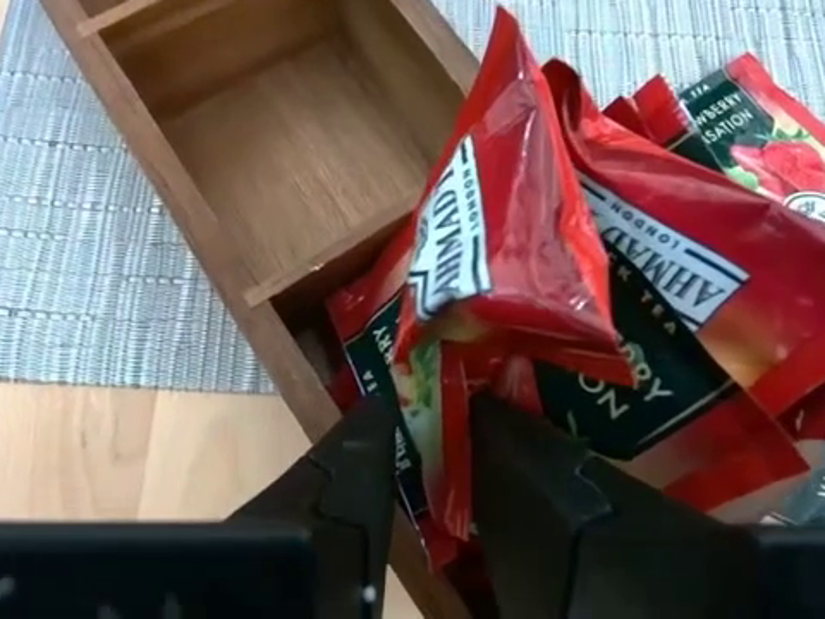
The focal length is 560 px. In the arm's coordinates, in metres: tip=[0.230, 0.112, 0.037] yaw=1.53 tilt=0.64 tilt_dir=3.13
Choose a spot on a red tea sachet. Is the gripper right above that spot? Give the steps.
Red tea sachet: at (499, 224)
Where the gripper would land: (430, 406)
Gap right in the picture ≈ 0.007 m
Gap up in the picture ≈ 0.021 m
Picture right, in the arm's axes = (cos(yaw), sin(yaw)) = (cos(1.53), sin(1.53)) = (0.041, 0.999)
Picture up, in the arm's axes = (-sin(yaw), cos(yaw)) = (-0.999, 0.041)
Move = gap right × picture right + gap up × picture up = 0.007 × (0.041, 0.999) + 0.021 × (-0.999, 0.041) = (-0.021, 0.008) m
Target = tip + move = (0.230, 0.112) + (-0.021, 0.008) = (0.209, 0.120) m
Distance to move = √((-0.021)² + 0.008²) = 0.022 m
Lined up (within 0.02 m)? 0.022 ≥ 0.02, so no
